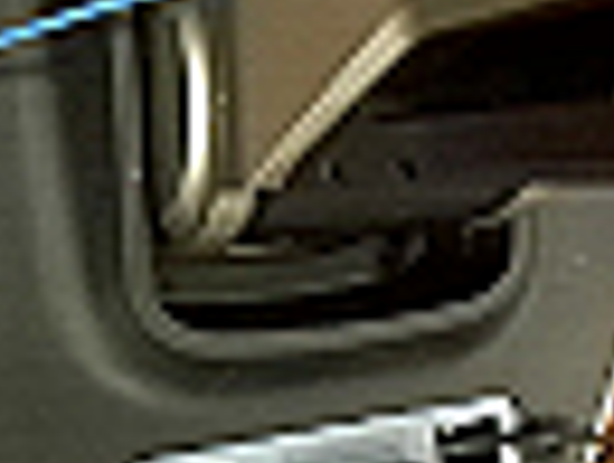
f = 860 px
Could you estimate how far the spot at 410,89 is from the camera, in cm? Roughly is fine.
approximately 28 cm
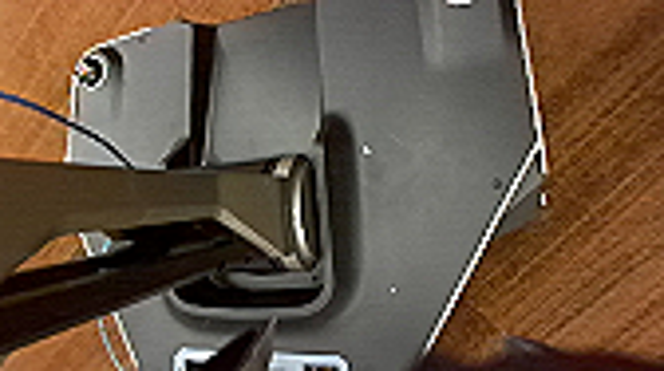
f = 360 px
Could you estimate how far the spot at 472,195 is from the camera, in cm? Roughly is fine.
approximately 37 cm
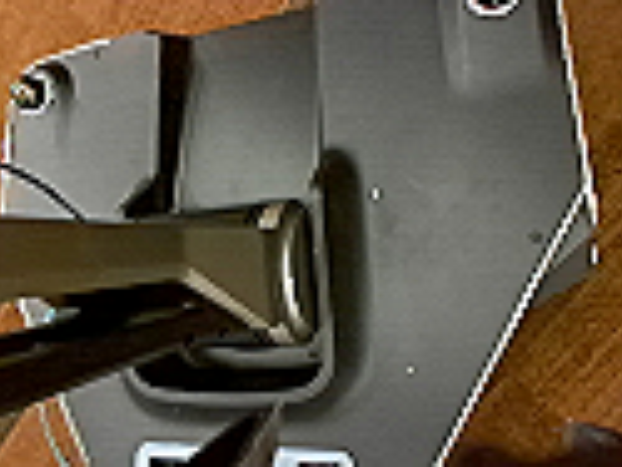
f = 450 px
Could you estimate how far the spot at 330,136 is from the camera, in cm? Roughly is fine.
approximately 43 cm
